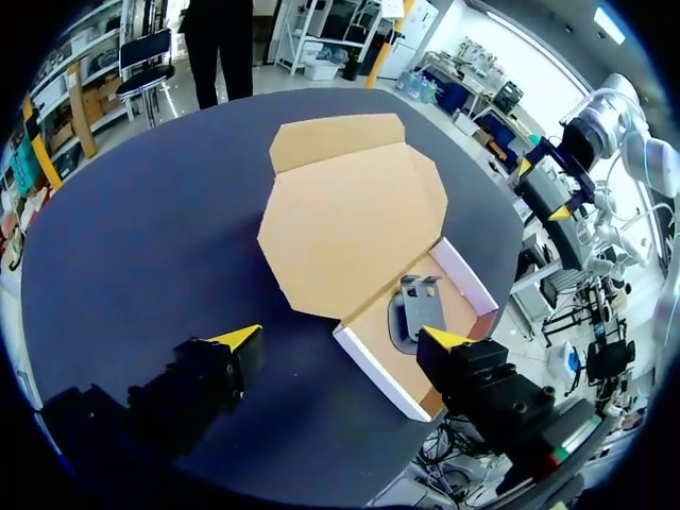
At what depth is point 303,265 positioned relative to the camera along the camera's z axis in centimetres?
17.1

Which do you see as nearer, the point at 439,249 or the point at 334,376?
the point at 334,376

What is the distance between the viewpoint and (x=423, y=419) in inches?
6.32

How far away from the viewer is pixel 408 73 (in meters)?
2.703

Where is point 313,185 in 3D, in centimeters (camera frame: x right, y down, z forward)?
(-2.3, -5.4, 18.2)

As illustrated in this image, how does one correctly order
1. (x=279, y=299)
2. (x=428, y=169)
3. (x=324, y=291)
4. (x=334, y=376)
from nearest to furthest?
(x=324, y=291)
(x=334, y=376)
(x=279, y=299)
(x=428, y=169)

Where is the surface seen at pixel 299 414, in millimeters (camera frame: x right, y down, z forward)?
(-42, 161, 172)

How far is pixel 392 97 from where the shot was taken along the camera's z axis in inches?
25.31

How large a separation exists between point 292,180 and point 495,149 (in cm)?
435.4

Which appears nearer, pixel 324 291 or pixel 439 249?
pixel 324 291

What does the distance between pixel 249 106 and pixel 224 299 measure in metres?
0.400

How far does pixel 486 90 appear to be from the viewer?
2.719 m

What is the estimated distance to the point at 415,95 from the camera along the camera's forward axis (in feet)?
9.487

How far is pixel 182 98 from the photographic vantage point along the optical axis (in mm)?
1491

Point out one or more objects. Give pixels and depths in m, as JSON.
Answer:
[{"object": "lid", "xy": [351, 218], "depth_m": 0.202}]

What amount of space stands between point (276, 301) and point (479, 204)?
0.484 metres

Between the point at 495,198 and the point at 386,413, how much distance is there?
1.957 ft

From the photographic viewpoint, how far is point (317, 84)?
2220 millimetres
